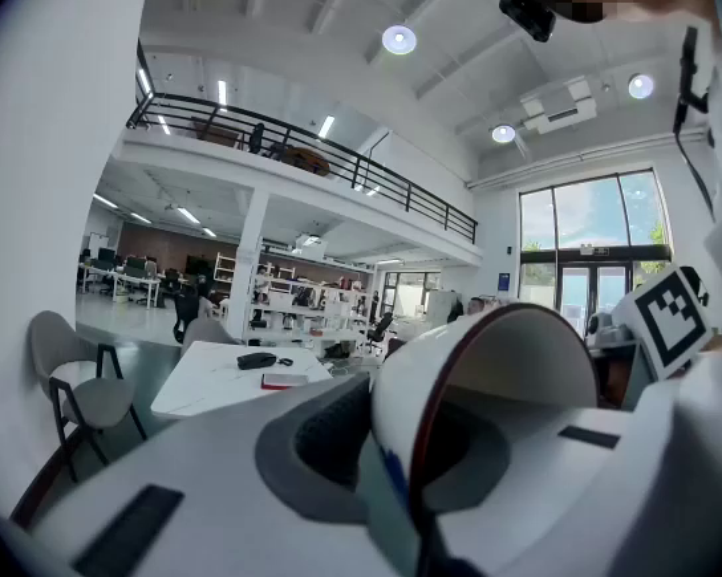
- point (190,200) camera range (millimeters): 3635
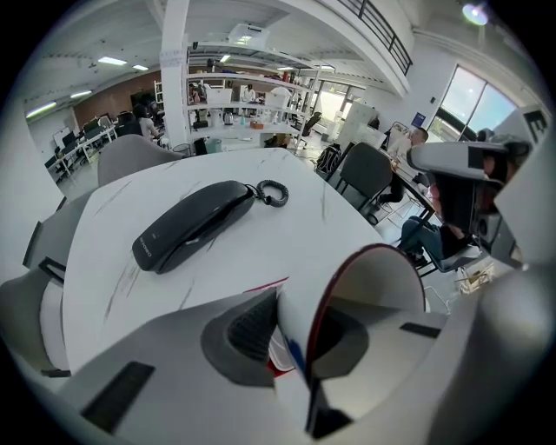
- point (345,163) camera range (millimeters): 1079
